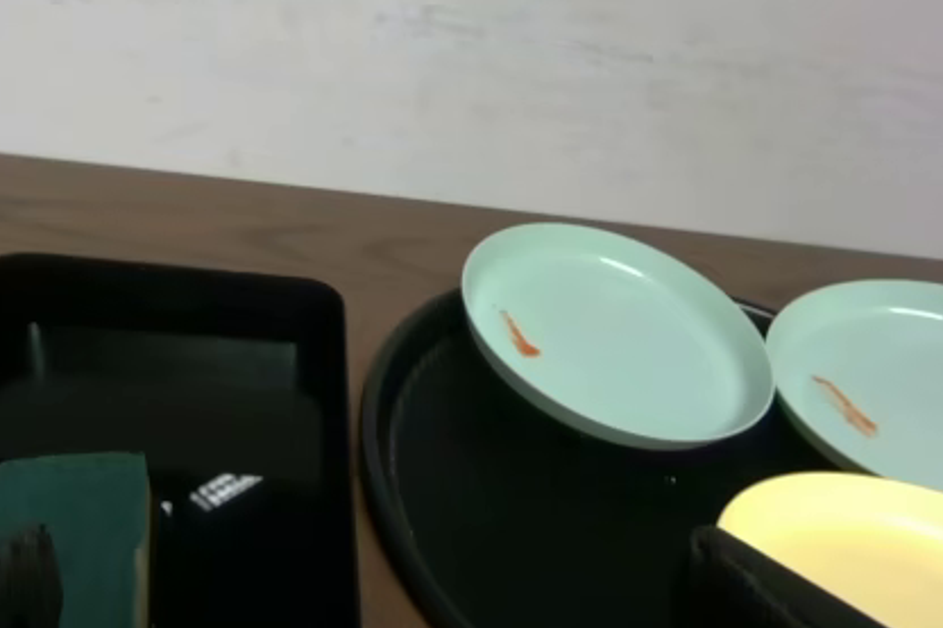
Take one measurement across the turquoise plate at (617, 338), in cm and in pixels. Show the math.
True size: about 18.1 cm
Opposite edges: (467, 265), (763, 413)
Apparent size = sqrt((763 - 467)^2 + (413 - 265)^2) = 331 px
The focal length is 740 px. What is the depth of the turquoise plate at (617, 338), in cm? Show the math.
Distance = focal length * true size / apparent size = 740 * 18.1 / 331 = 40.5 cm
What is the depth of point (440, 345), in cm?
43.4
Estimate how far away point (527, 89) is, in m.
0.571
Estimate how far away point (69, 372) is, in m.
0.375
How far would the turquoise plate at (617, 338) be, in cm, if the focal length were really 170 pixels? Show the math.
Distance = focal length * true size / apparent size = 170 * 18.1 / 331 = 9.3 cm
